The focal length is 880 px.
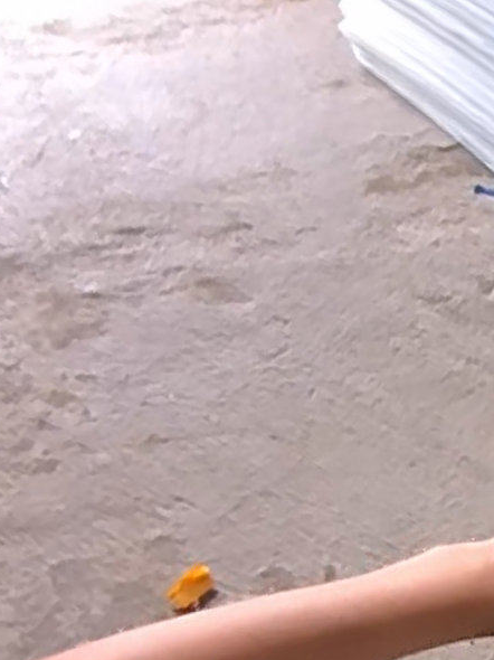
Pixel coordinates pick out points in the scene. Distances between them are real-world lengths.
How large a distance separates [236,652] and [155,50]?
169.0cm

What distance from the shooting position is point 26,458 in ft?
3.419

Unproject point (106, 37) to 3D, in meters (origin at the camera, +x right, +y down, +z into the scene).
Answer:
(-0.295, -0.616, 1.943)

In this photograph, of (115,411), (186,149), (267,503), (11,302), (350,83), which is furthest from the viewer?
(350,83)

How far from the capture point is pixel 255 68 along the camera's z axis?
5.998 feet

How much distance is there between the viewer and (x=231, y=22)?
202.2cm

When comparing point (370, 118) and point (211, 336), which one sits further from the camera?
point (370, 118)

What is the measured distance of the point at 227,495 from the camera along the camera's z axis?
986mm

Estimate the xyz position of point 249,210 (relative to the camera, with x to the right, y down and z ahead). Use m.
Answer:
(0.006, -0.188, 1.426)

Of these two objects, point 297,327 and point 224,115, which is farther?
point 224,115

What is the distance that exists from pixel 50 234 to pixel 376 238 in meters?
0.492

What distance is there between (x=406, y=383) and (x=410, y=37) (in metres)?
0.777

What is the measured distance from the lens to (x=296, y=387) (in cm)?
111.4

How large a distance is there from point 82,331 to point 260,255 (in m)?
0.300

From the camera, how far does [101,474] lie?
3.316 feet

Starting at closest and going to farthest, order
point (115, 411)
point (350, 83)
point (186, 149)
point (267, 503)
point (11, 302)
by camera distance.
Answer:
point (267, 503)
point (115, 411)
point (11, 302)
point (186, 149)
point (350, 83)

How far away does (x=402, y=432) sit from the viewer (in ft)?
3.453

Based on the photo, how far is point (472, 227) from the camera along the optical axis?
4.529ft

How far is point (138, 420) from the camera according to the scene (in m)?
1.087

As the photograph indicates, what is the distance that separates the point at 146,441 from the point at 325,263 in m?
0.425

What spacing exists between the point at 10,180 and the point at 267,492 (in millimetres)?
765

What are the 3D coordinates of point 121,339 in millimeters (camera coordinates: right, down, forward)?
(-168, 14, 1199)

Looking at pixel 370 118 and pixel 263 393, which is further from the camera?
pixel 370 118
